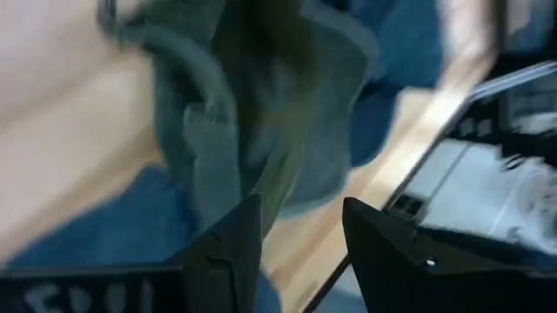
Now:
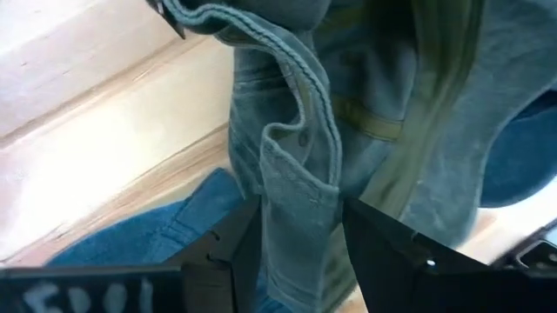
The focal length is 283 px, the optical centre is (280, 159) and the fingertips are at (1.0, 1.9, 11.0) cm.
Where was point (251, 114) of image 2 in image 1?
[171, 111]
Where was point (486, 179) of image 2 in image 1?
[351, 145]
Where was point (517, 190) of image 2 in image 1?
[366, 155]
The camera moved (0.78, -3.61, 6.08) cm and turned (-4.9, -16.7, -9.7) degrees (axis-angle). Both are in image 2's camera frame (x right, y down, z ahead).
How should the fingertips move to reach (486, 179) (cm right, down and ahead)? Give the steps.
Same point in image 1: (351, 145)
Lens distortion: small
Without the rotation = (351, 145) rotated by (4.9, 16.7, 9.7) degrees = (453, 139)
Shift in y = 139 - 179 = -40 px
Pixels from centre = 139 - 159 = -20 px
Depth = (focal length * move down - pixels from centre * move ahead) / shift = (283 * (-3.61) - (-20) * 6.08) / (-40) = (-1021.63 - (-121.6)) / (-40) = -900.03 / (-40) = 22.5 cm
Right of the camera ≈ 16.6 cm
Down from the camera ≈ 1.6 cm
Offset = (right, down, depth) - fingertips = (16.6, 1.6, 22.5) - (1.0, 1.9, 11.0) = (15.6, -0.3, 11.5) cm
Between the fingers? no
